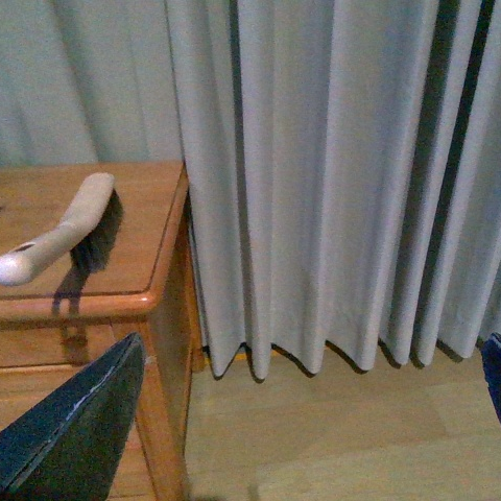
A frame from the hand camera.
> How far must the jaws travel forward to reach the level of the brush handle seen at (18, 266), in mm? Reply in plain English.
Measured along the approach axis, the fingertips are short of the brush handle seen at (18, 266) by 154mm.
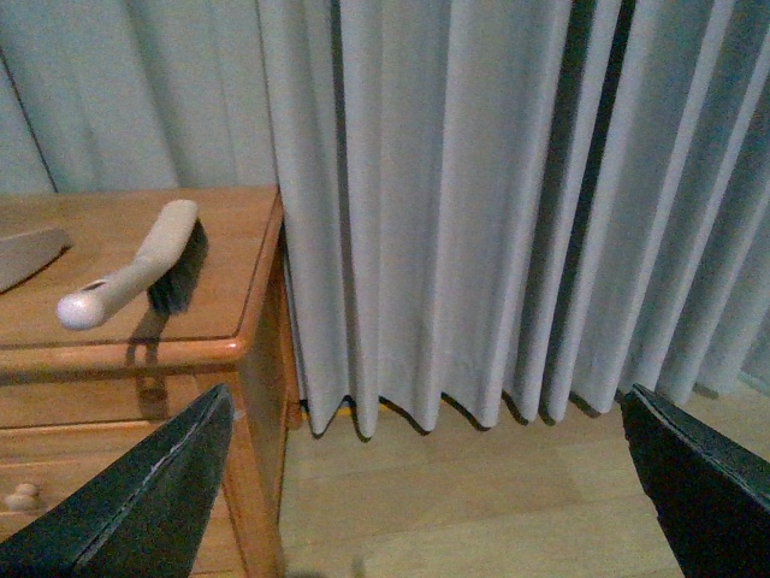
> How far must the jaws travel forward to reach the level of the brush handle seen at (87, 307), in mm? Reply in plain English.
Measured along the approach axis, the fingertips are short of the brush handle seen at (87, 307) by 154mm.
